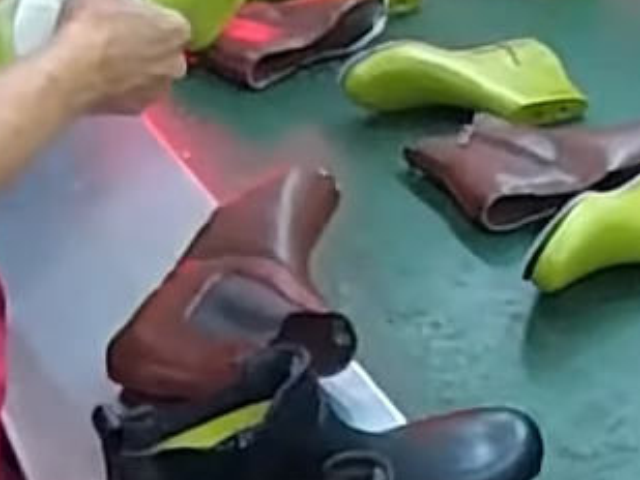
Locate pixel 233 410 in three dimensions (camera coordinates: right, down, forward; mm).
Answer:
(-45, 90, 653)

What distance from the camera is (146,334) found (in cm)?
83.9

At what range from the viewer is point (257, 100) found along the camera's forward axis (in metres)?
1.335

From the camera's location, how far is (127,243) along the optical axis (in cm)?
106.8

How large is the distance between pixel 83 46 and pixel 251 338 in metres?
0.208

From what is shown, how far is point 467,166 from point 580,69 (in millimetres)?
379

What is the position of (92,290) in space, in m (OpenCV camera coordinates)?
(-0.177, 0.040, 0.987)

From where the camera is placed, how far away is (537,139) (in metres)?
1.103

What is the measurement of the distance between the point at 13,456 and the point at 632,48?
0.894 metres

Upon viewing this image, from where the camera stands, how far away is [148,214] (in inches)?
43.27

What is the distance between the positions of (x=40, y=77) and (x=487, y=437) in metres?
0.324

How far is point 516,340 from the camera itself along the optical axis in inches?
36.78

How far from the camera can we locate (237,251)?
89.3 cm

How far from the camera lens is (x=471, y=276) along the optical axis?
100.5 centimetres

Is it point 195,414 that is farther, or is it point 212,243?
point 212,243

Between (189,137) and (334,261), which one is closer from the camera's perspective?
(334,261)

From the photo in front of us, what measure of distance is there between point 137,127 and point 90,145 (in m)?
0.051

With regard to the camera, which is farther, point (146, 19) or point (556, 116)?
point (556, 116)

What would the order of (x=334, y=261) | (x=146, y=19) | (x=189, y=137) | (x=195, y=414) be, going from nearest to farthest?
(x=195, y=414), (x=146, y=19), (x=334, y=261), (x=189, y=137)

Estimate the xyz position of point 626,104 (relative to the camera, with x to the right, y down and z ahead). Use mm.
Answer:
(328, -146, 1300)

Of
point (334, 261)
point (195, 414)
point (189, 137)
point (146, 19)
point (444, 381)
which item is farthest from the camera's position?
point (189, 137)

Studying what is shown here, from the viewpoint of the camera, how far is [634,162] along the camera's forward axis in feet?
3.473

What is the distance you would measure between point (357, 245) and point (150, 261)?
172 millimetres
